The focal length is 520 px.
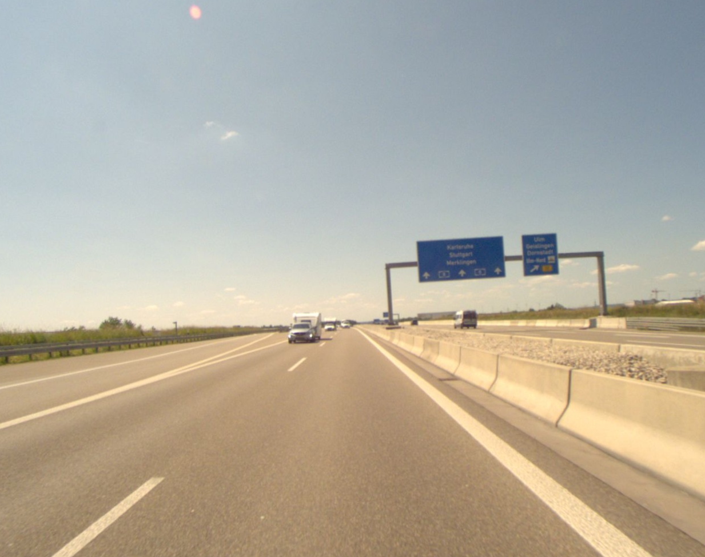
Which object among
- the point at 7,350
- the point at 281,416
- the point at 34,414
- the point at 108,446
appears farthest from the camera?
the point at 7,350

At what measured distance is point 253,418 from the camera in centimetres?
904

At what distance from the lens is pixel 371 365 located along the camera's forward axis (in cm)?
1882

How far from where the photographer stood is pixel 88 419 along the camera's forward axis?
369 inches

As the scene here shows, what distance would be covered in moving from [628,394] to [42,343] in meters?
35.1

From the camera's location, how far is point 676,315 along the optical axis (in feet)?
137

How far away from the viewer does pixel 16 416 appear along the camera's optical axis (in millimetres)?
10082

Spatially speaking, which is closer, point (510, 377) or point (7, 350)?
point (510, 377)

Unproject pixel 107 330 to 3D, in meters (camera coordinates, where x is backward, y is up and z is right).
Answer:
(-44.93, -4.57, -21.26)

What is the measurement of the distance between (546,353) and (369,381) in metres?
4.54

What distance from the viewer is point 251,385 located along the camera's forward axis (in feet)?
45.1

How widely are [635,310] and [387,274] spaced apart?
935 inches

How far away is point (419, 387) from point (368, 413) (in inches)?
140

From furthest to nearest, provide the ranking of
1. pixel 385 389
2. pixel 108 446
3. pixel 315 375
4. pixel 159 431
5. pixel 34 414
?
pixel 315 375 > pixel 385 389 > pixel 34 414 > pixel 159 431 > pixel 108 446

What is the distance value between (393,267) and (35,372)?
36978 millimetres

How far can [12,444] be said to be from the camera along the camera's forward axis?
24.8 ft

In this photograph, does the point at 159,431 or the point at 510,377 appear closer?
the point at 159,431

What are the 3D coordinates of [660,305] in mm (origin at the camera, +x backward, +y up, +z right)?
(-46130, -2433, 27245)

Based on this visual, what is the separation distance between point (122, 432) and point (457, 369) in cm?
880

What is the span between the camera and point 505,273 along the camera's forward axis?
52987 millimetres

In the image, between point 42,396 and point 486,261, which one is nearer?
point 42,396

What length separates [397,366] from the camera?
58.9 feet

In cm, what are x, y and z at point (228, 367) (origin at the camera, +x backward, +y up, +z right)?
(-1961, -343, -471)
